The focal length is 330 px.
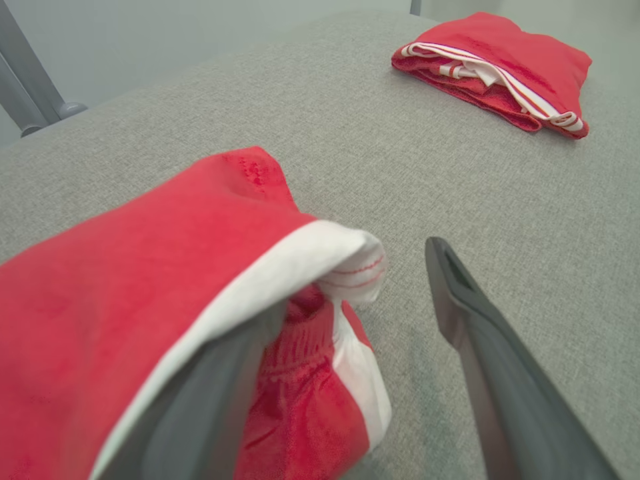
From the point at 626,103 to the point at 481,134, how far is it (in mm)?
194

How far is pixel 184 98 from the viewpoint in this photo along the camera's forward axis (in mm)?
257

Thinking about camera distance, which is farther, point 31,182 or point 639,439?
point 31,182

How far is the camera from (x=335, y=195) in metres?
0.199

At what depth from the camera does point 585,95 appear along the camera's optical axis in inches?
11.01

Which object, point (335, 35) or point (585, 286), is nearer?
point (585, 286)

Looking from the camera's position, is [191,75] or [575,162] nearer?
[575,162]

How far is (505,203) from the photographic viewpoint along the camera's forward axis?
7.73 inches

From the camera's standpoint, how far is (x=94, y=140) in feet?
0.723

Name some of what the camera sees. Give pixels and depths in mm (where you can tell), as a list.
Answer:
- folded garment (510, 61): 245 mm
- crumpled garment (123, 267)

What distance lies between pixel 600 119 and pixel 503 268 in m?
0.213

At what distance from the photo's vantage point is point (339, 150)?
223 mm

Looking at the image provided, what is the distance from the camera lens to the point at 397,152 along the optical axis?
222mm

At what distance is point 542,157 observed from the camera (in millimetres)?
222

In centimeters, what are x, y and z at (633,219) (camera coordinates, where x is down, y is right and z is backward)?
(-1.4, 21.5, -19.8)

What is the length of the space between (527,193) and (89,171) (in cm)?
27.4

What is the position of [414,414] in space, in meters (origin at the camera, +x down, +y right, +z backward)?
(0.072, 0.039, -0.133)

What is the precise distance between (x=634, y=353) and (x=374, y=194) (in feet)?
0.534
